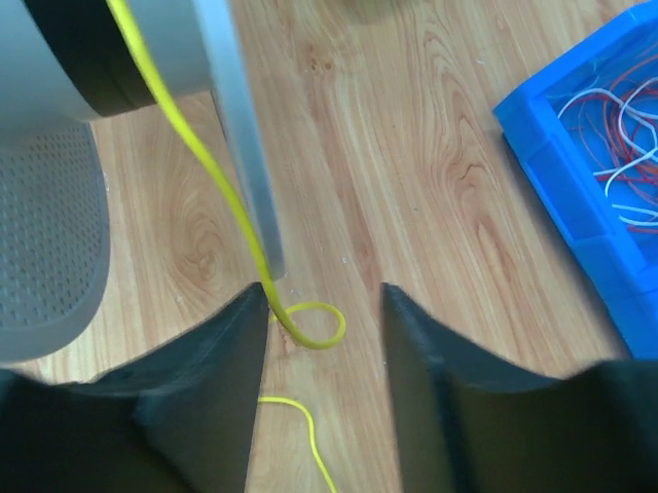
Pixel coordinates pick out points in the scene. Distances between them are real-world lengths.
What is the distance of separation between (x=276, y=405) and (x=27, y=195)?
185 mm

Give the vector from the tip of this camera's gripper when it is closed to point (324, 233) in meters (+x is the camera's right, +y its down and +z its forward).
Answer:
(0.004, -0.026, 0.140)

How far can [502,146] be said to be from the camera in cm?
34.1

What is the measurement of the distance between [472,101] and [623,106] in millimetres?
127

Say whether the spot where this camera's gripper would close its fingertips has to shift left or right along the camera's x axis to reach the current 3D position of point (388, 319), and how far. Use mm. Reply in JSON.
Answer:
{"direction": "right", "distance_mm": 25}

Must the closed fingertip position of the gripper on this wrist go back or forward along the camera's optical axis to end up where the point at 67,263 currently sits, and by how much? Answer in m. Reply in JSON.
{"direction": "back", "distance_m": 0.023}

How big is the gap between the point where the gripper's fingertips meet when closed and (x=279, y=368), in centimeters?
12.7

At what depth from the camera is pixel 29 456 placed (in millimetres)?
37

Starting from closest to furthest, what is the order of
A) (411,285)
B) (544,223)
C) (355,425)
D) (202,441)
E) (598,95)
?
(202,441) < (355,425) < (411,285) < (544,223) < (598,95)

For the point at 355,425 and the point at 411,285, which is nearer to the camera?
the point at 355,425

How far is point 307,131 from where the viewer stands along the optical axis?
30.6 cm

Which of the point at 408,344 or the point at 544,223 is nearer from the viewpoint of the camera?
the point at 408,344

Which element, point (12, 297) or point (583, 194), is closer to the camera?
point (12, 297)

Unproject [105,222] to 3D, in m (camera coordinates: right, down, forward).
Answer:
(-0.081, -0.009, 0.159)

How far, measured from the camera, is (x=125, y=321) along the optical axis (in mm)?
249

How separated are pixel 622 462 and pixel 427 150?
30.9 centimetres

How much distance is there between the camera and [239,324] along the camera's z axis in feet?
0.347

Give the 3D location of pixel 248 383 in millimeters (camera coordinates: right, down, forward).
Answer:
(-21, 35, 112)

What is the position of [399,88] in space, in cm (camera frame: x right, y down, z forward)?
(5.3, -11.9, 33.3)

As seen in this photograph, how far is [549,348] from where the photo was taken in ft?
1.007

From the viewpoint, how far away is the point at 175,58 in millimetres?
105

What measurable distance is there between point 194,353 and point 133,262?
0.192 meters

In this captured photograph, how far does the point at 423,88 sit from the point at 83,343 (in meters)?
0.288

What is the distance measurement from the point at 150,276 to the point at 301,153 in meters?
0.126

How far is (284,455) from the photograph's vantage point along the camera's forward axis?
0.250 m

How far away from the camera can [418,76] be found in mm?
340

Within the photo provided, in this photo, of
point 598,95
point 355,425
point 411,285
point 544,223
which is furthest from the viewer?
point 598,95
